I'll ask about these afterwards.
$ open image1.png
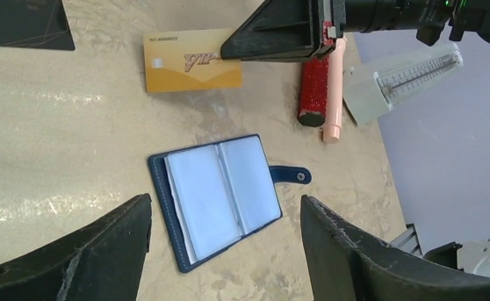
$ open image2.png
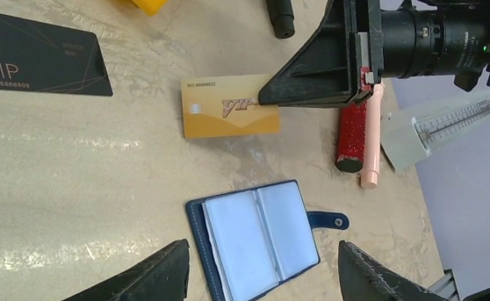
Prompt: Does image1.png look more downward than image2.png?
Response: yes

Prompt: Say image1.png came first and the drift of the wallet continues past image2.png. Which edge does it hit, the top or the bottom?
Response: the bottom

